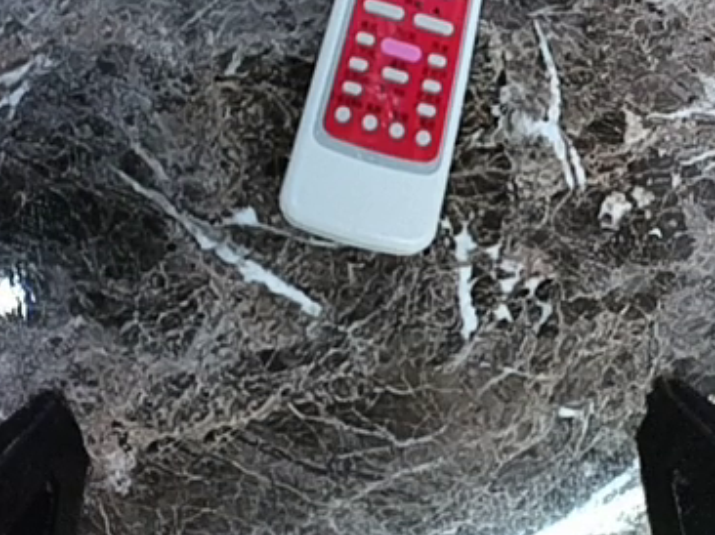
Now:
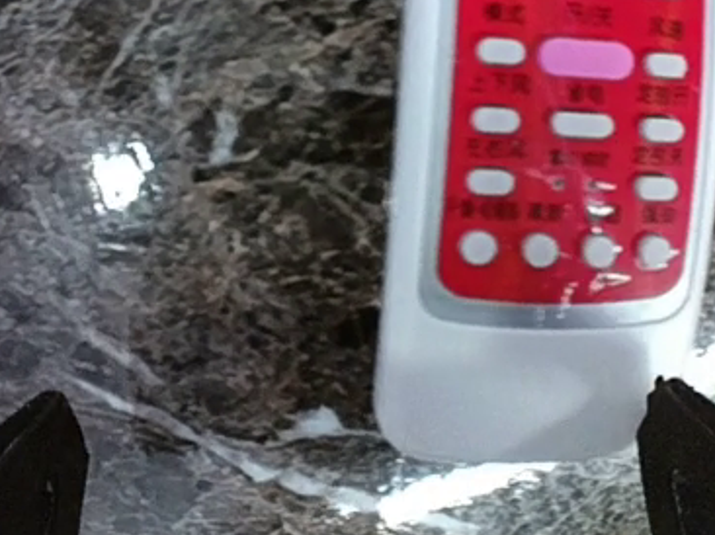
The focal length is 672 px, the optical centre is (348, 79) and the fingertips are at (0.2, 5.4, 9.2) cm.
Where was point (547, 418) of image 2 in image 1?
[364, 206]
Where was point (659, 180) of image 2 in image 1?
[427, 107]
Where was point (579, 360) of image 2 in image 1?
[382, 180]
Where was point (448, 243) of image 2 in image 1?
[329, 110]
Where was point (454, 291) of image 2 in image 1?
[328, 133]
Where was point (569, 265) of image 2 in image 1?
[382, 133]
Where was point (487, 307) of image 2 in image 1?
[342, 144]
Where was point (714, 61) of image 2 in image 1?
[460, 65]
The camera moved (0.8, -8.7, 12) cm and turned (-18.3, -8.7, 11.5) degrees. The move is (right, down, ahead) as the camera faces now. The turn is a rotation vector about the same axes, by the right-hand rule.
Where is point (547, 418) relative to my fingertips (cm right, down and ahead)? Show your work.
Same point in image 1: (364, 206)
Lens distortion: too large to triangulate
Depth by eye ≈ 9.7 cm
Right of the camera ≈ 3.3 cm
Down from the camera ≈ 5.6 cm
From the fingertips = (right, down, depth) - fingertips = (3.3, 5.6, 9.7) - (0.2, 5.4, 9.2) = (3.1, 0.2, 0.5) cm
Would closing now pinch that exact spot? maybe
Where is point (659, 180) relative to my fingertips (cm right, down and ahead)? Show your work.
Same point in image 1: (427, 107)
Lens distortion: noticeable, but triangulation still works here
With the camera's turn undone = (427, 107) rotated by (18.3, 8.7, -11.5) degrees = (521, -143)
Disparity in y = -143 - 180 = -323 px
Pixels from centre = -143 - 79 = -222 px
Depth = (focal length × move down - pixels from centre × move ahead) / disparity = (672 × (-8.7) - (-222) × 12) / (-323) = (-5846.4 - (-2664)) / (-323) = -3182.4 / (-323) = 9.9 cm
Right of the camera ≈ 5.0 cm
Down from the camera ≈ 1.6 cm
From the fingertips = (right, down, depth) - fingertips = (5.0, 1.6, 9.9) - (0.2, 5.4, 9.2) = (4.8, -3.8, 0.7) cm
Would closing now pinch that exact spot? no
